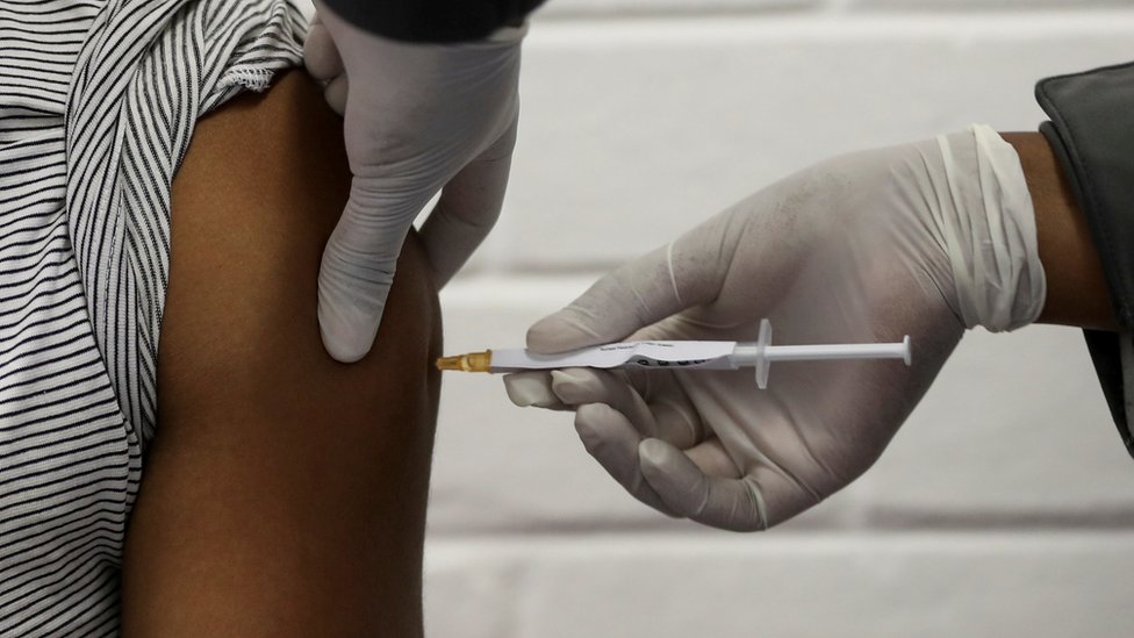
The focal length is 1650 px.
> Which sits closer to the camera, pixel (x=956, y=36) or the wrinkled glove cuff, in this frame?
the wrinkled glove cuff
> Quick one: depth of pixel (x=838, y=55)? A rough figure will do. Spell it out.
sixty-six centimetres
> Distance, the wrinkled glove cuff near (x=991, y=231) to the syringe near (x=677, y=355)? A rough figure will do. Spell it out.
ten centimetres
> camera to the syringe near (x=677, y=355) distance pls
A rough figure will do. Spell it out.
forty-four centimetres
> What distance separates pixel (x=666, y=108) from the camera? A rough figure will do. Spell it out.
sixty-six centimetres
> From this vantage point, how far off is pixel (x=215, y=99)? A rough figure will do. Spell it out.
forty-two centimetres
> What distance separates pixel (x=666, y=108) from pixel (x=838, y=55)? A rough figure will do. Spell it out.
seven centimetres
